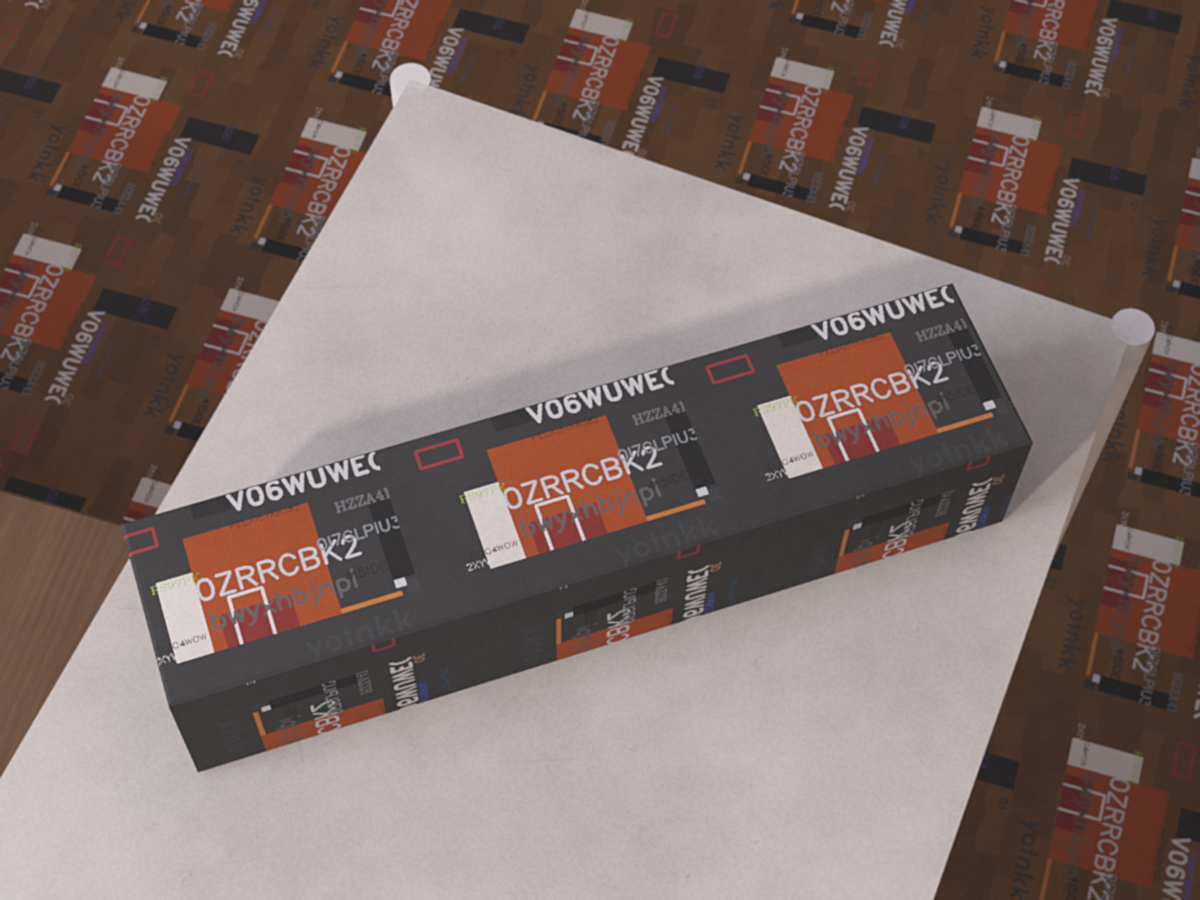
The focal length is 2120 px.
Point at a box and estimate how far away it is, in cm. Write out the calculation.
Location: (572, 524)
Edge pixels: (154, 650), (1004, 386)
Size in the image = sqrt((1004 - 154)^2 + (650 - 386)^2) = 890 px
Real size: about 19.5 cm
Depth = focal length * real size / size in the image = 2120 * 19.5 / 890 = 46.4 cm
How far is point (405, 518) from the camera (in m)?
0.457
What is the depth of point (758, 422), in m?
0.469
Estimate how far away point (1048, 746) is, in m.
1.608
